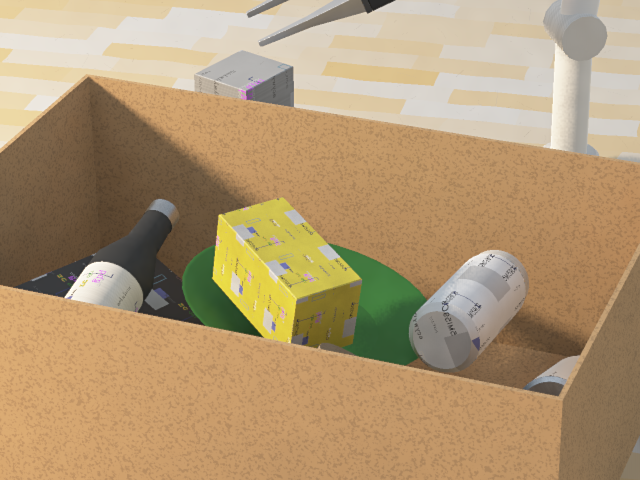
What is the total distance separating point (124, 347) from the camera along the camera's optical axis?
1.70 m

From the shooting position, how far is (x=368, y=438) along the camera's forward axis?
1.65 metres

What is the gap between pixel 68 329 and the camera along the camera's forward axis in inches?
67.60

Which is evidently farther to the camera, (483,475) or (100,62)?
(100,62)

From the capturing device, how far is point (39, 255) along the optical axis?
2.05 m

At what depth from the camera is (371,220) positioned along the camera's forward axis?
2038mm

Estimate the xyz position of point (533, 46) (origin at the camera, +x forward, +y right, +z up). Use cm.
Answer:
(267.3, 27.1, 24.6)

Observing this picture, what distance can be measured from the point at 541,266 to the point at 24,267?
1.622ft

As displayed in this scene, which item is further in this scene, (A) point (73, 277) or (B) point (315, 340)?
(A) point (73, 277)

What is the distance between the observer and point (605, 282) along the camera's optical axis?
1973mm

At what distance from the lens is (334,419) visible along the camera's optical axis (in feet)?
5.44

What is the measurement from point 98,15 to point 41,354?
1109 mm

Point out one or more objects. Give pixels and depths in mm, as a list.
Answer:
- jar [469, 311]: 1800 mm

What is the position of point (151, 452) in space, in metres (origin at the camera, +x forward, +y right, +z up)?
(1.746, -0.140, -0.176)

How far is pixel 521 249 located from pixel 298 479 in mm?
402

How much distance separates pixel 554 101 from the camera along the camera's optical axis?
2.30m

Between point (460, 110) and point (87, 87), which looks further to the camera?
point (460, 110)

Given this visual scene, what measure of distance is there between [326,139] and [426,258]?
5.94 inches
